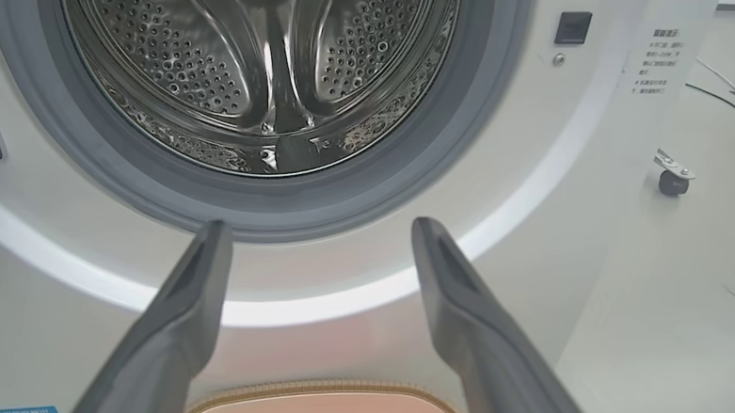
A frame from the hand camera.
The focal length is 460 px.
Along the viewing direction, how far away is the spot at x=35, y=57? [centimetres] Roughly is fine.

22 centimetres.

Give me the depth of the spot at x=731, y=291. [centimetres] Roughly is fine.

77 centimetres.

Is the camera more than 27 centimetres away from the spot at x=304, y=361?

Yes.

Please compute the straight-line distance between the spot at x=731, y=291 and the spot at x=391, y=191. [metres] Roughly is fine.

0.71 metres.

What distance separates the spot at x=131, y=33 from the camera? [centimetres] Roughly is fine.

51 centimetres.

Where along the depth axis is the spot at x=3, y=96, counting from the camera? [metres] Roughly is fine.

0.23 metres.

